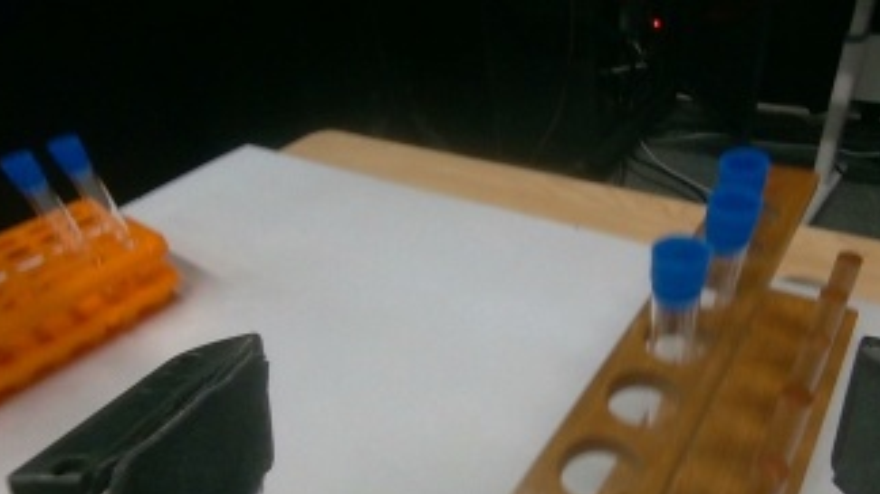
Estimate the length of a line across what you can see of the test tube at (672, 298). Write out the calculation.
Real size ≈ 1.3 cm
Edges: (652, 298), (699, 300)
Apparent size = sqrt((699 - 652)^2 + (300 - 298)^2) = 47 px
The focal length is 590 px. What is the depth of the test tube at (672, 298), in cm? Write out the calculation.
Distance = focal length * real size / apparent size = 590 * 1.3 / 47 = 16.3 cm
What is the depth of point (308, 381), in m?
0.330
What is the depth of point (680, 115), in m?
2.057
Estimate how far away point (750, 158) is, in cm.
20.5
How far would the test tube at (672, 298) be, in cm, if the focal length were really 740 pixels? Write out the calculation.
Distance = focal length * real size / apparent size = 740 * 1.3 / 47 = 20.5 cm
